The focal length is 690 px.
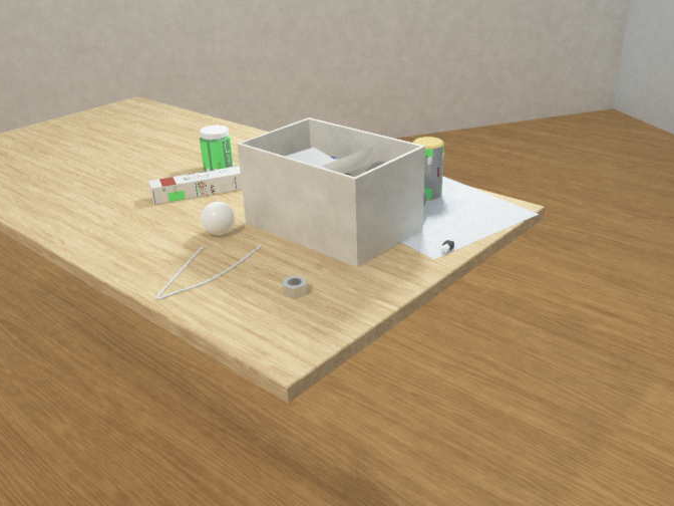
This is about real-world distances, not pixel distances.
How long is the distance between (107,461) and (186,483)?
0.880 feet

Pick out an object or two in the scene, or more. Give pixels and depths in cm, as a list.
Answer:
- jar (216,148): 162.4 cm
- nut (294,287): 114.6 cm
- box (196,185): 153.3 cm

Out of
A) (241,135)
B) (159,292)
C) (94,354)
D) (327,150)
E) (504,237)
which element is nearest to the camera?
(159,292)

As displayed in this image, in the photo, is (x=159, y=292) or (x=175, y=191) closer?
(x=159, y=292)

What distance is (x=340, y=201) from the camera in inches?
47.32

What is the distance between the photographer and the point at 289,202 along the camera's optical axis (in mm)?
1298

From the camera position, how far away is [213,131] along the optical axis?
5.344 feet

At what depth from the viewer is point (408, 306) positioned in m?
1.135

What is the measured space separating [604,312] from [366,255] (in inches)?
67.66

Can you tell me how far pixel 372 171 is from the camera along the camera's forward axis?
1.187m

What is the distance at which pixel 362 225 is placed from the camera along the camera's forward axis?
1.211 m

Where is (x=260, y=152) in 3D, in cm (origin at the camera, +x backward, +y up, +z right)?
(-129.9, 18.9, -14.4)

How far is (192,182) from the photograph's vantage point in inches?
60.10

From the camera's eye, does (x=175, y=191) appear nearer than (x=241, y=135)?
Yes

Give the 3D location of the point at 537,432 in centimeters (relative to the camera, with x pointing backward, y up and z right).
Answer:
(-209.6, -54.2, 60.6)

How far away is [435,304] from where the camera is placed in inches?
107.99

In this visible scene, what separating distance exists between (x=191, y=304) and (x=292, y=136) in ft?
1.516

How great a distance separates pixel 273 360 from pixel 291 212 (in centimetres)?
37.9
